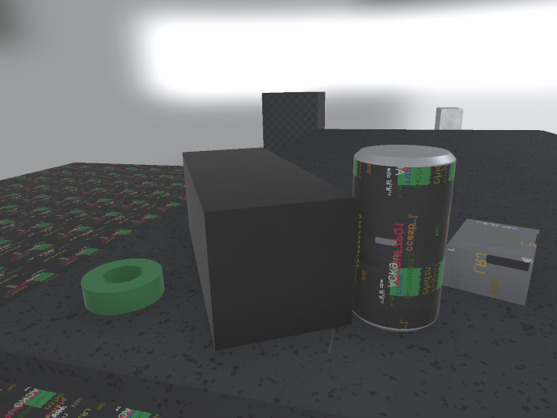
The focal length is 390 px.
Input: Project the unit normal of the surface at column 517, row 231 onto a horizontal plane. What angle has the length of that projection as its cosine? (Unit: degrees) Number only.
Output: 90
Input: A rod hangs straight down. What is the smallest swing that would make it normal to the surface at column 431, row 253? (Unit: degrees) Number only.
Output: 90
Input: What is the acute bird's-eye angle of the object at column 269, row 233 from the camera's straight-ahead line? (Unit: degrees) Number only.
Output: 16
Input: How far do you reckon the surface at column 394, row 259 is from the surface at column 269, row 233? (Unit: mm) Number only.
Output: 83
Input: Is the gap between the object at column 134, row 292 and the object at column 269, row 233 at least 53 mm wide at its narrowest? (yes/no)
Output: no
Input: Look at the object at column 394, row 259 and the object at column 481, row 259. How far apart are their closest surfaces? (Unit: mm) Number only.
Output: 31
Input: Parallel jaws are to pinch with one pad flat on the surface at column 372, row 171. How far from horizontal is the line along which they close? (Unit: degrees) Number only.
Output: 0
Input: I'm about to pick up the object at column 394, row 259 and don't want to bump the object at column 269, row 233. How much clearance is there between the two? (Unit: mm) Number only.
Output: 6
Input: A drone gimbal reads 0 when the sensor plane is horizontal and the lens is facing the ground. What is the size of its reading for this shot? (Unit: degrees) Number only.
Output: 73
